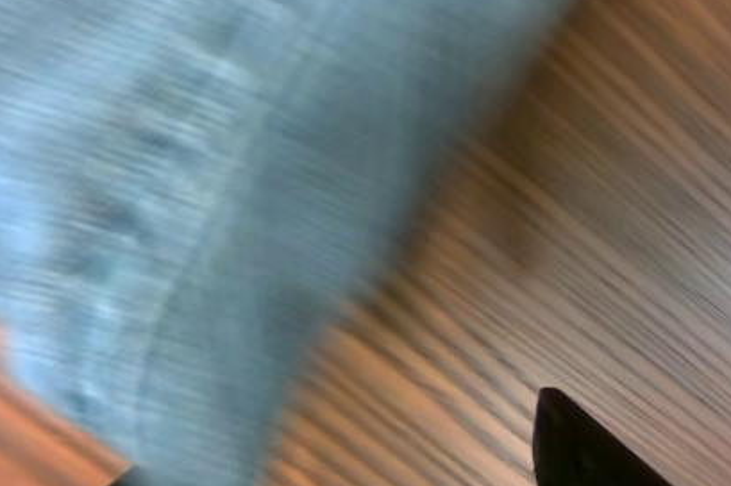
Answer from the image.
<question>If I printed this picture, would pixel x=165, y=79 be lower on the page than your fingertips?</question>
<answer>No</answer>
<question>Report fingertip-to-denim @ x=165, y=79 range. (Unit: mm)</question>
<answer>Roughly 67 millimeters</answer>
